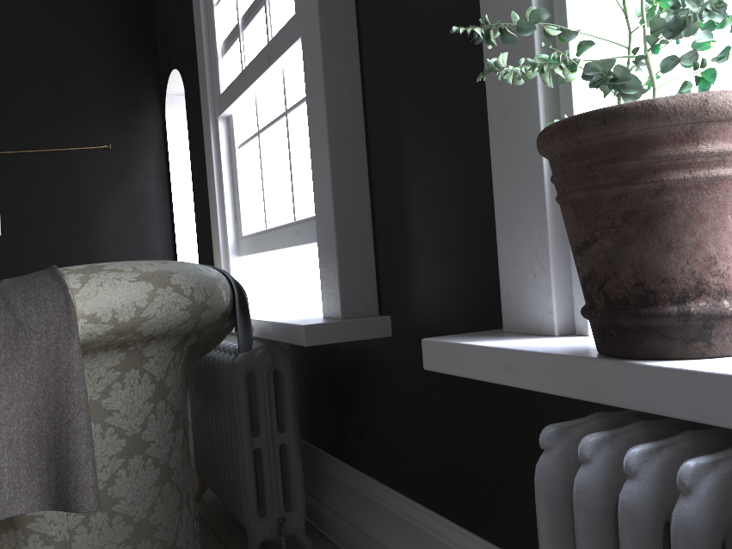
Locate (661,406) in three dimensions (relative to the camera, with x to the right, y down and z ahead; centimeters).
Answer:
(39, 17, 99)

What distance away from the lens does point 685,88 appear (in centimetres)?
112

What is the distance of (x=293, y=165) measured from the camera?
3.13 m

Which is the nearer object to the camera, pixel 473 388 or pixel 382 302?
pixel 473 388

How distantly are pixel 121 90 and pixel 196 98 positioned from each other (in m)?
1.37

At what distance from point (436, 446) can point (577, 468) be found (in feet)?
3.76

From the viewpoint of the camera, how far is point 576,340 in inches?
53.2

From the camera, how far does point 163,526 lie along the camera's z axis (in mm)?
2158

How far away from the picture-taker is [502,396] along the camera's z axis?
73.9 inches

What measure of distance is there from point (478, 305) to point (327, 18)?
44.0 inches

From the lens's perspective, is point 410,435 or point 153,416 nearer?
point 153,416

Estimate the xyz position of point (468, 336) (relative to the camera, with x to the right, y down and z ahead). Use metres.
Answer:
(0.21, 0.13, 1.58)

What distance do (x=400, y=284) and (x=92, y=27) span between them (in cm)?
458

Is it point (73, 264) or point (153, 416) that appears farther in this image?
point (73, 264)

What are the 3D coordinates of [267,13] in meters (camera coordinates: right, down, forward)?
(-0.40, -1.05, 3.11)

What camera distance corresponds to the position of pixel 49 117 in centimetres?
576

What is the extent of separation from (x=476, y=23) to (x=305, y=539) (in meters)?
2.01

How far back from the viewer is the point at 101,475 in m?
2.00

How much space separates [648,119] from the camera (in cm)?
96

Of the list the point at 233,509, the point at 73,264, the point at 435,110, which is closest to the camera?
the point at 435,110

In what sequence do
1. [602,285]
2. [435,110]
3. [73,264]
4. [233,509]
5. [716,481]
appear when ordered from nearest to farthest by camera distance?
[716,481] → [602,285] → [435,110] → [233,509] → [73,264]

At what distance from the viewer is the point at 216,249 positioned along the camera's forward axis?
407cm

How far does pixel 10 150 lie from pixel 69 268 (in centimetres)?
429
